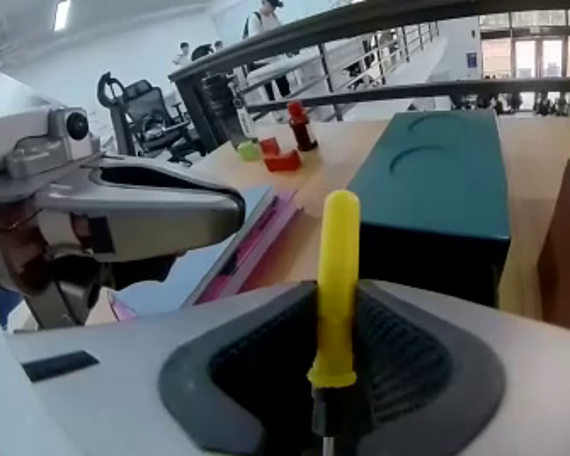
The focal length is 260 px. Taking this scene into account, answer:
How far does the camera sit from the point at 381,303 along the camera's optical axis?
0.295ft

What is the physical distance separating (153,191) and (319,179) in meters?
0.317

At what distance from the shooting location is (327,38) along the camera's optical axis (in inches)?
20.89

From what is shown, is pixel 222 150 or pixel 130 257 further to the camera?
pixel 222 150

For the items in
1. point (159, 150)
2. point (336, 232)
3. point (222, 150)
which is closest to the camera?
point (336, 232)

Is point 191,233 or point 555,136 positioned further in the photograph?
point 555,136

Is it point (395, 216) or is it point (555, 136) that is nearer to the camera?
point (395, 216)

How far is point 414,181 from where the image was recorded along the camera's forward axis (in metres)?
0.220

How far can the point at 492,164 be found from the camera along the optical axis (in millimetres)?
189

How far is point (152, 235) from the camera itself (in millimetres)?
128

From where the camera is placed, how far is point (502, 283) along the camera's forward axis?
0.601ft

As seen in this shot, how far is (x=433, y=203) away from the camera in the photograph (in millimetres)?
193

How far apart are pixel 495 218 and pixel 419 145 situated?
0.140 m

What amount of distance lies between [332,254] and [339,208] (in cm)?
2.1

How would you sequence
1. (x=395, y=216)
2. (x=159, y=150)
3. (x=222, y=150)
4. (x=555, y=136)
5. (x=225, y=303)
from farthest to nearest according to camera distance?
(x=159, y=150)
(x=222, y=150)
(x=555, y=136)
(x=395, y=216)
(x=225, y=303)

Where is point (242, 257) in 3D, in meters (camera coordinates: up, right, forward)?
(-0.033, -0.047, 0.296)

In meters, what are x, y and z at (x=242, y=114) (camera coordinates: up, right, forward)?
(0.265, -0.110, 0.580)

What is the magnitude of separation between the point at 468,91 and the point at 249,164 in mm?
543

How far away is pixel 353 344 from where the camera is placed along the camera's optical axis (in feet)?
0.362

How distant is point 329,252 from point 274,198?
250 millimetres

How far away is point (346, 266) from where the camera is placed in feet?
0.372

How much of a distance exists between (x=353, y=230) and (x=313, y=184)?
1.007ft

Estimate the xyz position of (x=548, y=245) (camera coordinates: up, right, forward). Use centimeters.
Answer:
(-2.9, 20.3, 14.4)
